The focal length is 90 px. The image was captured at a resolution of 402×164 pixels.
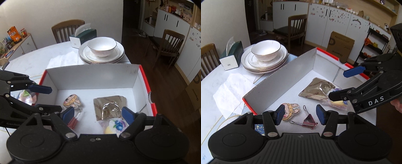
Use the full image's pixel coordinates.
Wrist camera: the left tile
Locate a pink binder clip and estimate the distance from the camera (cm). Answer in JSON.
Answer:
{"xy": [73, 122], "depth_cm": 23.9}

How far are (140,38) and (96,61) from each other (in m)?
2.371

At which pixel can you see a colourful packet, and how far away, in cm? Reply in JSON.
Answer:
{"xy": [27, 97], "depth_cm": 25.4}

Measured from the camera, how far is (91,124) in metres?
0.251

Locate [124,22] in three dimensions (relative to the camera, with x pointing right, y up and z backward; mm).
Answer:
(791, 1905, -2269)

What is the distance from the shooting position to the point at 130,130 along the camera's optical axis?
6.2 centimetres

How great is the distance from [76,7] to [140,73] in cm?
111.9

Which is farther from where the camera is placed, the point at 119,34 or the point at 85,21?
the point at 119,34

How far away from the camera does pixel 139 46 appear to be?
1.831 m

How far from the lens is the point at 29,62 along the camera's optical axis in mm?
473

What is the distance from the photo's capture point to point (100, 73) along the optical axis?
0.867ft

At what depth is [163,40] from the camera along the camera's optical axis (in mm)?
894

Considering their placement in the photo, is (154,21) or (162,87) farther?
(154,21)

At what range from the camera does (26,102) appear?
24.8cm

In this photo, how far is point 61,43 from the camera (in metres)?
0.561

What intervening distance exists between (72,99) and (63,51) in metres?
0.342

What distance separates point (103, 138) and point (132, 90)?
279mm

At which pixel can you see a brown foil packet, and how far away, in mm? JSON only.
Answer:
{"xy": [109, 104], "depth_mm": 229}

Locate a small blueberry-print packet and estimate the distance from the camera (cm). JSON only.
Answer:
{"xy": [115, 126], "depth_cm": 19.9}

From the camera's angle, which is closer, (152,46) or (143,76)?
(143,76)

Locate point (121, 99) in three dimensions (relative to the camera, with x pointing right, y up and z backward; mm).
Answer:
(64, -36, -255)

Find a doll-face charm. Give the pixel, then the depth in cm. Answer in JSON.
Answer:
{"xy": [71, 101], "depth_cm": 26.4}
